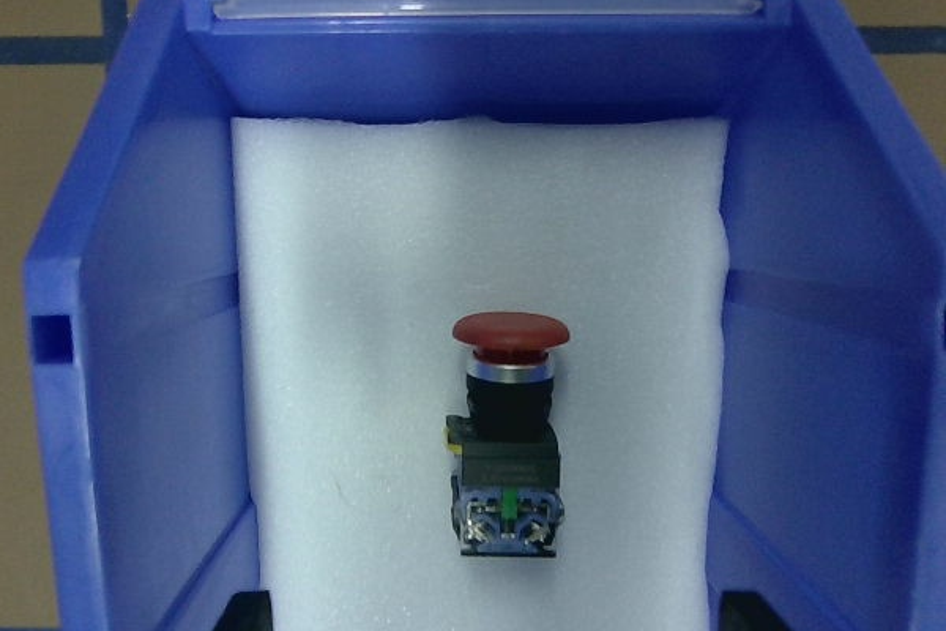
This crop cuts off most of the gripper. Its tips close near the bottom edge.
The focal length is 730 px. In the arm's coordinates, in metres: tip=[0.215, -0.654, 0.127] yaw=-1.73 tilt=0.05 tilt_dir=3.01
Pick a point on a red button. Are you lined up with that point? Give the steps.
Red button: pixel (510, 437)
Going straight down, the gripper lands at: (483, 478)
Error right in the image ~ 0.009 m
Error up in the image ~ 0.014 m
Image right, in the arm's axes = (cos(yaw), sin(yaw)) = (cos(-1.73), sin(-1.73)) = (-0.159, -0.987)
Image up, in the arm's axes = (-sin(yaw), cos(yaw)) = (0.987, -0.159)
Move = error right * image right + error up * image up = 0.009 * (-0.159, -0.987) + 0.014 * (0.987, -0.159) = (0.012, -0.011) m
Target = tip + move = (0.215, -0.654) + (0.012, -0.011) = (0.227, -0.665) m
Length of the move = sqrt(0.012**2 + (-0.011)**2) = 0.016 m
Lined up (within 0.02 m)? 0.016 < 0.02, so yes
